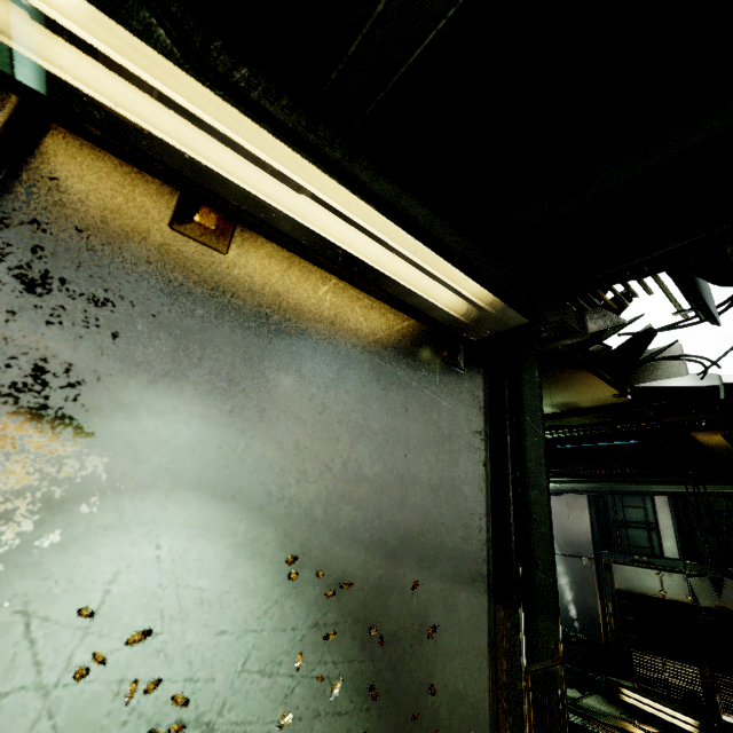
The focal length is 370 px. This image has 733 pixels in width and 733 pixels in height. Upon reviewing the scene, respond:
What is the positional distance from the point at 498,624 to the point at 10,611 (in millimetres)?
1353

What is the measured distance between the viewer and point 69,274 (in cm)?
74

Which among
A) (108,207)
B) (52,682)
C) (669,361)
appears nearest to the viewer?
(52,682)

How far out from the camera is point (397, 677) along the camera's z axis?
39.0 inches

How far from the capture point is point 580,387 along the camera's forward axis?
3.30m

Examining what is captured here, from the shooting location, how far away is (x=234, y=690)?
2.45 feet

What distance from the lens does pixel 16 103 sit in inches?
28.5

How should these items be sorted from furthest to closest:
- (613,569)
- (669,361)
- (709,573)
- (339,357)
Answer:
(613,569) → (709,573) → (669,361) → (339,357)

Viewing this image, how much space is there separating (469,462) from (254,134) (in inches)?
48.4

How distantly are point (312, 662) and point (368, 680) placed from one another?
187 millimetres

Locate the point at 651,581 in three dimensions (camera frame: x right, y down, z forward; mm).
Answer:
(7044, 5315, 9070)

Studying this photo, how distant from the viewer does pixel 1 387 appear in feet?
2.09

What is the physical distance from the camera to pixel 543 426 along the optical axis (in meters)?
1.83

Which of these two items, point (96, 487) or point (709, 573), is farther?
point (709, 573)

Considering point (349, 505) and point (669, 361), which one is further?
point (669, 361)

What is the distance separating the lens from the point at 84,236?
30.3 inches

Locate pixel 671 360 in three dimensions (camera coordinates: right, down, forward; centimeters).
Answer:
(250, -5, 300)

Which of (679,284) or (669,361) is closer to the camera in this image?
(679,284)

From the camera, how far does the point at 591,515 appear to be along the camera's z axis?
10.5 metres

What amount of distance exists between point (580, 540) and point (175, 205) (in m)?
12.8

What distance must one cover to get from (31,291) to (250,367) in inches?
17.2

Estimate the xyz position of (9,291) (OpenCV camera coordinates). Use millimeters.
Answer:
(-655, -138, 673)

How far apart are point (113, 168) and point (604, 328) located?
270 centimetres
